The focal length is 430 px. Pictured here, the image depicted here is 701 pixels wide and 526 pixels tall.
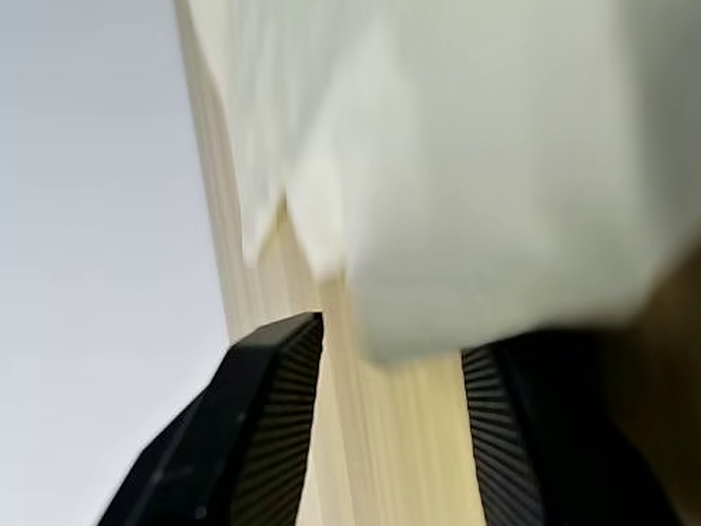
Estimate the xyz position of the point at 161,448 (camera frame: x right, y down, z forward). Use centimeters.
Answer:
(-2.6, 2.6, 6.2)

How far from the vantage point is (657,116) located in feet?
0.214

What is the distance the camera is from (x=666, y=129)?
0.065m

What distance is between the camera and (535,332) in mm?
73

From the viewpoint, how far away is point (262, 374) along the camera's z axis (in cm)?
6.7

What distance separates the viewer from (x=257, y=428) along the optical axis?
0.201 feet

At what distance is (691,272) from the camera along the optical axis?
0.066 metres

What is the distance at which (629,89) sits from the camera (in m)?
0.068

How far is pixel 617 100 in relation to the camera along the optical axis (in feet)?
0.228

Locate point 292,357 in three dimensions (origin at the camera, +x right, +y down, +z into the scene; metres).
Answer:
(-0.010, 0.016, 0.075)

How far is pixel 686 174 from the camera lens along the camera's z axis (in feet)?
0.210
